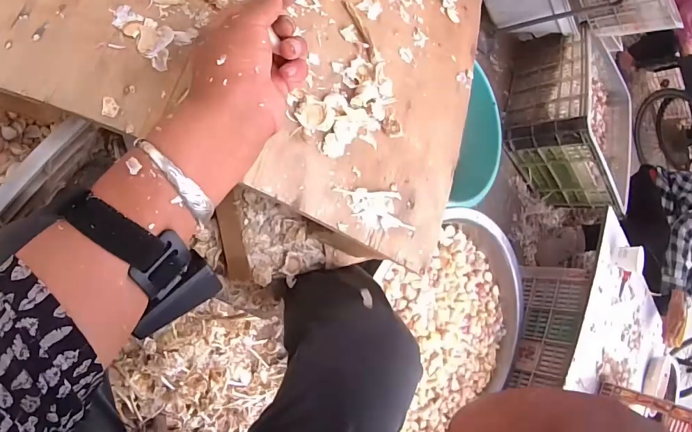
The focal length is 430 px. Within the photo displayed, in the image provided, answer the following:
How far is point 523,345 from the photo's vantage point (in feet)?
3.559

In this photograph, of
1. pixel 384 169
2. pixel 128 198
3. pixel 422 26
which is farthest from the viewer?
pixel 422 26

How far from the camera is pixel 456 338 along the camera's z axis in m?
0.898

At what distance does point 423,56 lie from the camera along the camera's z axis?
0.479 metres

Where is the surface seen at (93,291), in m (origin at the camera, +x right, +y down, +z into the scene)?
(-0.129, 0.036, 0.190)

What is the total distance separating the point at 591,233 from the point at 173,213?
1.487m

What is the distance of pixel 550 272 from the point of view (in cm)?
117.3

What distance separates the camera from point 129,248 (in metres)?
0.203

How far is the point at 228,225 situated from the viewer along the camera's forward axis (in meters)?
0.499

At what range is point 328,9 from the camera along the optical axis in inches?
16.06

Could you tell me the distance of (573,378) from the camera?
0.864m

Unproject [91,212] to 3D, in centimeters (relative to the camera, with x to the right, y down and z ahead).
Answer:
(-13.4, -0.6, 20.0)

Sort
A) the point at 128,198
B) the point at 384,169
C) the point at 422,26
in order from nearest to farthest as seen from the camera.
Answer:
the point at 128,198
the point at 384,169
the point at 422,26

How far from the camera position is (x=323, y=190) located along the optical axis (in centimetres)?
38.8

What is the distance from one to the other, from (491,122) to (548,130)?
0.293 metres

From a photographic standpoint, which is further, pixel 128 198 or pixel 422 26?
pixel 422 26

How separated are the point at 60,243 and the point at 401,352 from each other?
0.304 meters

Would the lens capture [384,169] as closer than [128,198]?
No

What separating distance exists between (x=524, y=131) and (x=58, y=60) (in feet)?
3.912

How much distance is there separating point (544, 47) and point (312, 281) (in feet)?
4.505

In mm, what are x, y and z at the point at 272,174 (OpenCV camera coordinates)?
(-61, -36, 360)

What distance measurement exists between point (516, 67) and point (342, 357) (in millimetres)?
1391
